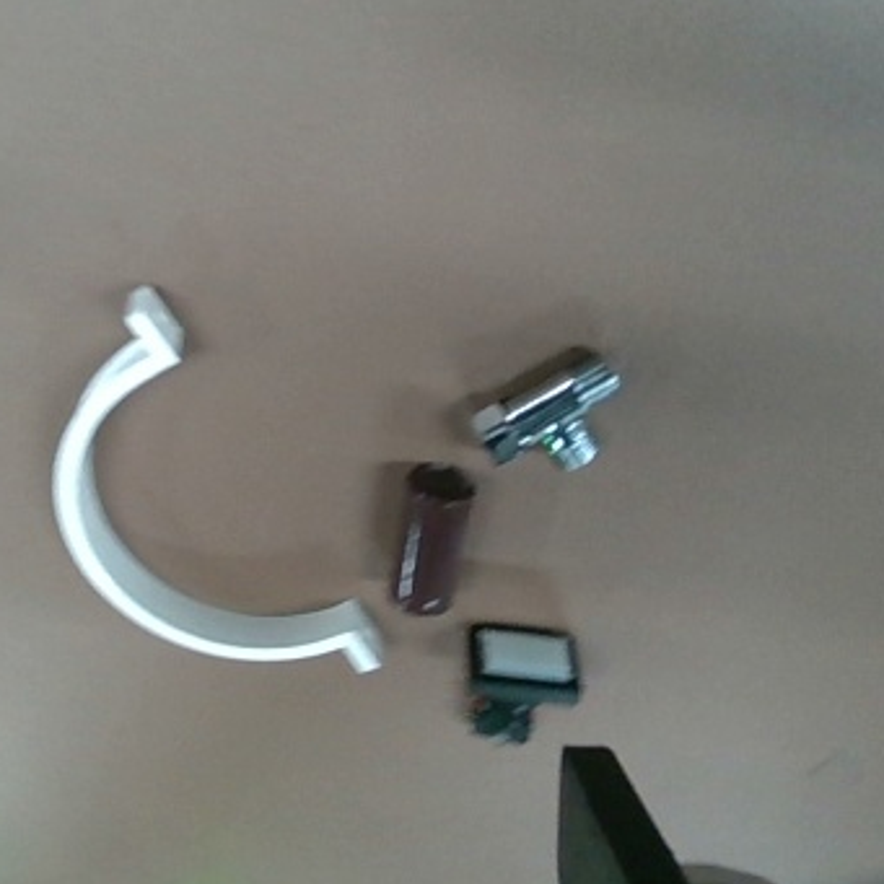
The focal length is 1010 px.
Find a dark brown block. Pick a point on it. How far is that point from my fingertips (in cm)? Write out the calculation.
Where the fingertips would meet: at (264, 800), depth ≈ 16.4 cm
Dark brown block: at (434, 535), depth ≈ 41.9 cm
Ahead = object depth − fingertip depth = 41.9 − 16.4 = 25.5 cm
Right of the fingertips ≈ 5.5 cm
Down from the fingertips ≈ -1.5 cm
Distance = √(ahead² + right² + down²) = √(25.5² + 5.5² + (-1.5)²) = 26.1 cm
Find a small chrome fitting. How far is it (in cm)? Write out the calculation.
Position in the image: (548, 408)
Opposite edges: (488, 452), (621, 383)
Size in pixels = √((621 − 488)² + (452 − 383)²) = 150 px
Real size ≈ 5.9 cm
Depth = focal length × real size / size in pixels = 1010 × 5.9 / 150 = 39.7 cm
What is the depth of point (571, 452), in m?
0.408
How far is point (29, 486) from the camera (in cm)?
44.6
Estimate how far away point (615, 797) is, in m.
0.132
